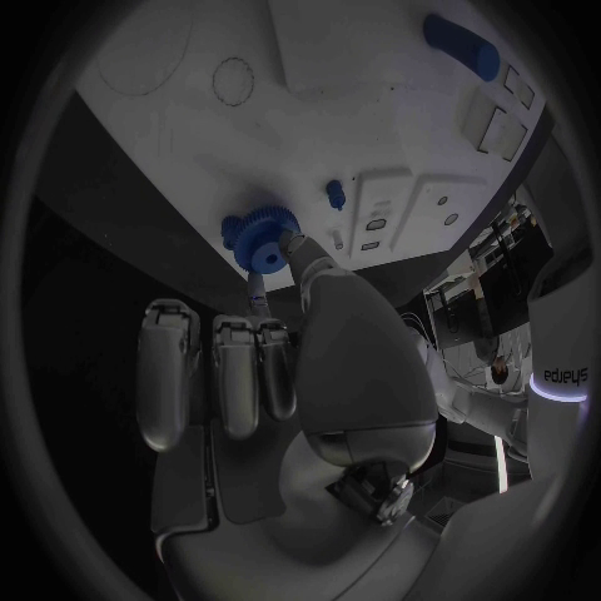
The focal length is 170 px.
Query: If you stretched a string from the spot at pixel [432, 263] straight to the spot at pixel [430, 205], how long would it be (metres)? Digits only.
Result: 0.218
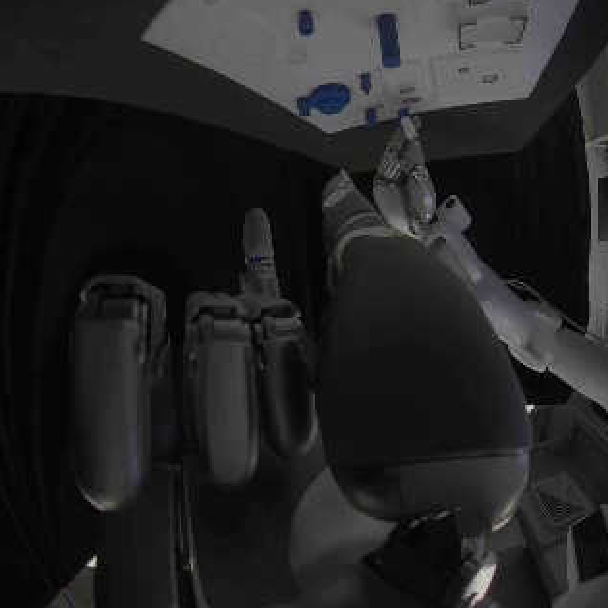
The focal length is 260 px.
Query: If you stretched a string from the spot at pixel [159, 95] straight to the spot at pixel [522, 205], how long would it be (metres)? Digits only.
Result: 1.553
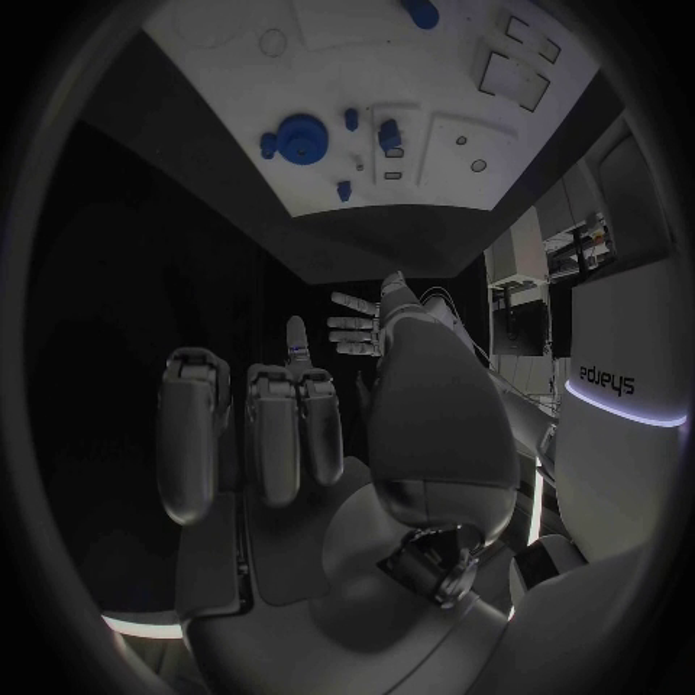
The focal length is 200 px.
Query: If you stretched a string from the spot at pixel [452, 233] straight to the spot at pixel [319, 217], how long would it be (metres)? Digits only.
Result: 0.296
